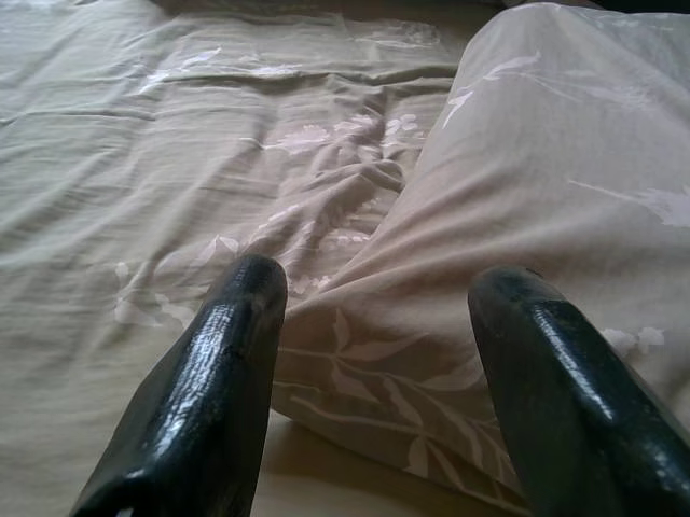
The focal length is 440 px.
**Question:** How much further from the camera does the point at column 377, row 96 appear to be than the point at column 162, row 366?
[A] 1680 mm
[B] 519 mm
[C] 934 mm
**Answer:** [B]

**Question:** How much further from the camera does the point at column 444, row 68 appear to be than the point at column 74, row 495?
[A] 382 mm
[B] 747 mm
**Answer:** [A]

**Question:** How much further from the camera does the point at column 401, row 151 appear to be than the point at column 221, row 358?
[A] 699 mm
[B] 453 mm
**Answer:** [B]

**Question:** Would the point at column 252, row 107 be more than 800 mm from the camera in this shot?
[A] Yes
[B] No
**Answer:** [B]

